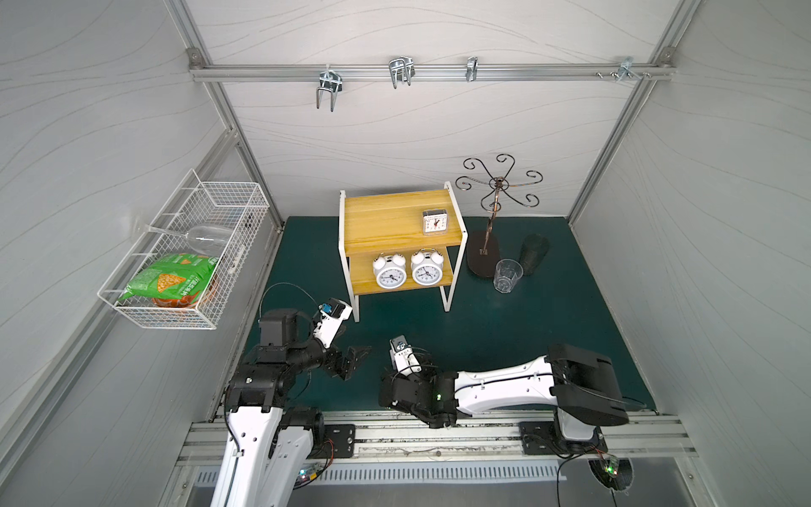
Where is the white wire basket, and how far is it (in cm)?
(183, 266), 58.8 cm
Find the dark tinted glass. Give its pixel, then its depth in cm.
(534, 247), 98.5 cm
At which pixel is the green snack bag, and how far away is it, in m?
(170, 280), 0.548 m
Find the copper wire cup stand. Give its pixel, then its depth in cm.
(483, 246), 109.2 cm
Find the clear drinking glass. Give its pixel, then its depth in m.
(507, 271), 1.037 m
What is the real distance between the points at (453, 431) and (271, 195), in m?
0.987
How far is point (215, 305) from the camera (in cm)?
60.3
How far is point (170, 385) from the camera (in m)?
0.695
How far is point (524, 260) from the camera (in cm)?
102.2
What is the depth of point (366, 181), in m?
1.137
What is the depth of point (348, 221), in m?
0.779
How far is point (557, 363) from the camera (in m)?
0.456
